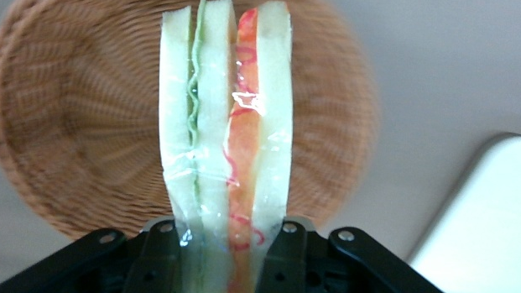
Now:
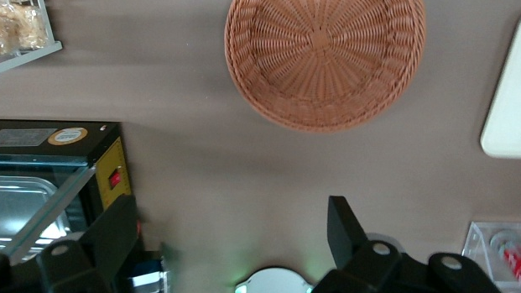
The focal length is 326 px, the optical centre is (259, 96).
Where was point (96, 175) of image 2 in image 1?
out of view
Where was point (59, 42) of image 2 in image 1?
out of view
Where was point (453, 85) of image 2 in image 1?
[386, 213]
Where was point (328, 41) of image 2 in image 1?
hidden
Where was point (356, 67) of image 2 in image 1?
hidden
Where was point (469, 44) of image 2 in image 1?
[421, 165]
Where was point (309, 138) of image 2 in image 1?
hidden
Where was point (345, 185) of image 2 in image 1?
out of view
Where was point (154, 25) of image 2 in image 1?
out of view
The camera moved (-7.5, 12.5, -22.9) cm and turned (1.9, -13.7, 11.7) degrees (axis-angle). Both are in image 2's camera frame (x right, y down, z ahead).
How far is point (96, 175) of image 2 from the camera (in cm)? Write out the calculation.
Same point in image 1: out of view, so can't triangulate
Depth ≈ 52.3 cm
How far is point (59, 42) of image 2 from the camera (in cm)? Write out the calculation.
Same point in image 1: out of view, so can't triangulate
Depth ≈ 54.5 cm
